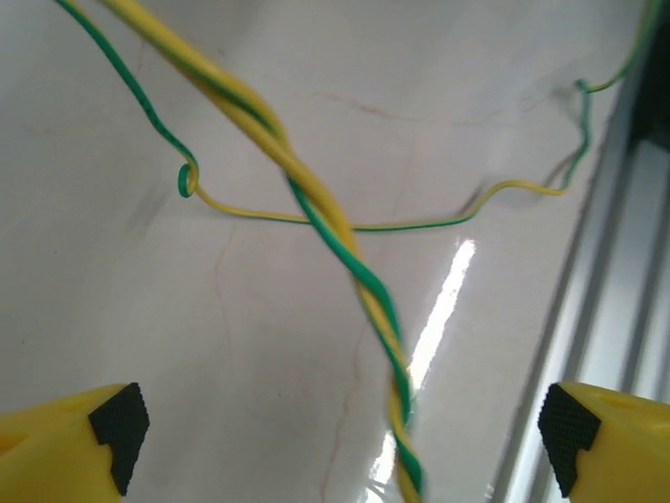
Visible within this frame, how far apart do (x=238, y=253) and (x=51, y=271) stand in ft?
0.233

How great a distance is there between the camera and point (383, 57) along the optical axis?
207mm

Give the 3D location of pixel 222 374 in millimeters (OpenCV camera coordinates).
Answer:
(-44, 48, 161)

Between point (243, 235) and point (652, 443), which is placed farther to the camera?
point (243, 235)

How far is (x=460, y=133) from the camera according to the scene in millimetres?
206

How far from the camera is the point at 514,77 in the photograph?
22.0 centimetres

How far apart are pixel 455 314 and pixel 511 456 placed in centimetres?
6.3

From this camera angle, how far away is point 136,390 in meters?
0.093

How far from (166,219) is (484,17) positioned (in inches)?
7.83

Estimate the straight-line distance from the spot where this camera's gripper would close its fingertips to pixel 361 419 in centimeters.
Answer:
8.1

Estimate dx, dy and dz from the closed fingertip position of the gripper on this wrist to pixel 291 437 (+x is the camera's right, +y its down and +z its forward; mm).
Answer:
(-19, 38, 67)

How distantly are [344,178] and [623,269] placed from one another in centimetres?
14.7

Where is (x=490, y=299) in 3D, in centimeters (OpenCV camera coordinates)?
(7.1, 2.2, 18.9)

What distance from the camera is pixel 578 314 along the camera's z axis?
0.194 meters

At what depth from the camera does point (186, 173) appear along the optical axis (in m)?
0.175

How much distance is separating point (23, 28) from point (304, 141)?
0.130 metres

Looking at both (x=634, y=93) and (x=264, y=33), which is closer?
(x=264, y=33)

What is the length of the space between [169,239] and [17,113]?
0.082 meters

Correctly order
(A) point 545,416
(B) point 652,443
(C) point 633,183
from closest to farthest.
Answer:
(B) point 652,443 < (A) point 545,416 < (C) point 633,183

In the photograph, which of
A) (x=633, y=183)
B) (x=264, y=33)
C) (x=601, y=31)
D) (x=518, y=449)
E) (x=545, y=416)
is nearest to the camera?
(x=545, y=416)

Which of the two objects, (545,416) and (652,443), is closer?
(652,443)

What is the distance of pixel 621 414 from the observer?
7.3 centimetres

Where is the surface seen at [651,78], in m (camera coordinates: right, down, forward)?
(0.184, -0.101, 0.238)

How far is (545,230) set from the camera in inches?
7.96

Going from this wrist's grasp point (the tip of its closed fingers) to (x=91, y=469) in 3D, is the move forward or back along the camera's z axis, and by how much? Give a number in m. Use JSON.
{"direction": "back", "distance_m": 0.018}

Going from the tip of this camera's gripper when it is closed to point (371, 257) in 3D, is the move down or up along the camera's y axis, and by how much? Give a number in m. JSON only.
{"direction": "up", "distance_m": 0.032}

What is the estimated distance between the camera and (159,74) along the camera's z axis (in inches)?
7.22
